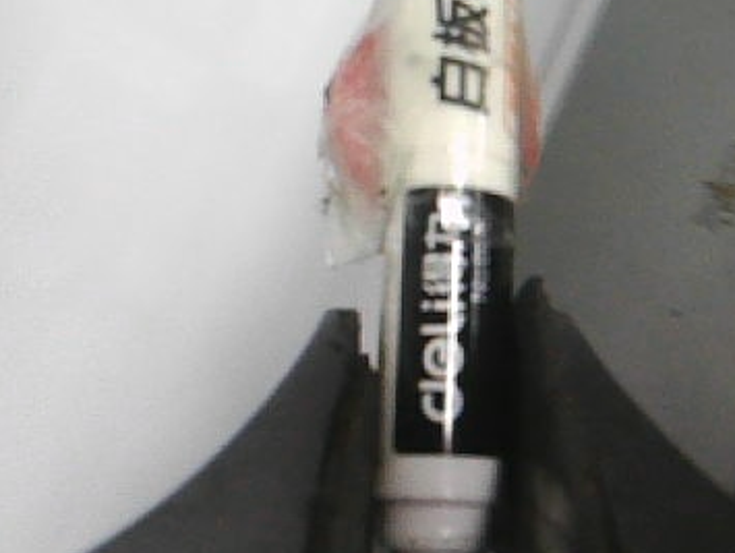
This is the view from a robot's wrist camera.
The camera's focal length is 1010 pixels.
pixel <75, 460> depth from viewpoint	13.7 inches.
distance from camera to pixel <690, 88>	41.9 inches.
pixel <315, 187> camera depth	14.6 inches.
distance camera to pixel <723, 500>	3.4 inches.
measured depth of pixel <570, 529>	3.5 inches.
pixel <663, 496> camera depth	3.3 inches.
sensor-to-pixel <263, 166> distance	13.9 inches.
